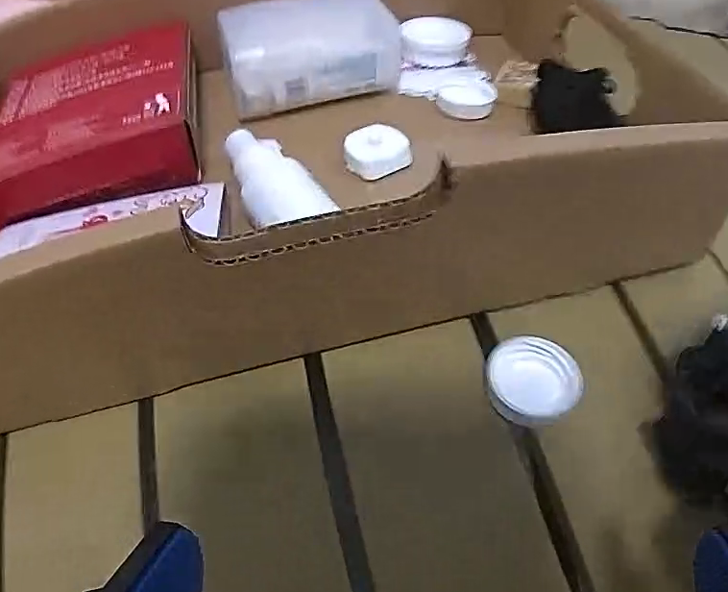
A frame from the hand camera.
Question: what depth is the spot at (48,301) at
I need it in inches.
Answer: 5.5

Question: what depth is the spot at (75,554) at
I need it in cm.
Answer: 15.4

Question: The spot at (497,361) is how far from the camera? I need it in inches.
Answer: 7.2

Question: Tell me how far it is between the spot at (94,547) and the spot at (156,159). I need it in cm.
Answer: 14.9

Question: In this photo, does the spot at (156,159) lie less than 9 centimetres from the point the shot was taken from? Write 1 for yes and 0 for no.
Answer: 0

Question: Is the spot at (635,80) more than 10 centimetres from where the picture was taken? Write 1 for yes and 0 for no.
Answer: 1

